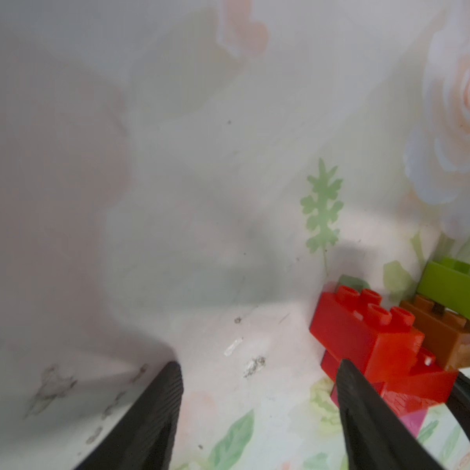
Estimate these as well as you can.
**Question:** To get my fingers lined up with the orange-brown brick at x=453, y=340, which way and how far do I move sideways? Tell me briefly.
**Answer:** Close to 94 millimeters to the right.

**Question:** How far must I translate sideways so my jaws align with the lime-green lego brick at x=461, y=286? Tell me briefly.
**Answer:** That's 107 millimeters to the right.

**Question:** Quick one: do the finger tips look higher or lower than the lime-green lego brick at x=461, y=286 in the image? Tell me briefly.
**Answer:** The finger tips are lower in the image.

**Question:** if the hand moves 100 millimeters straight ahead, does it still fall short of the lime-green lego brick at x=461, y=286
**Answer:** nope

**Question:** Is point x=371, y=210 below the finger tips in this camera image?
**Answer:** Nope.

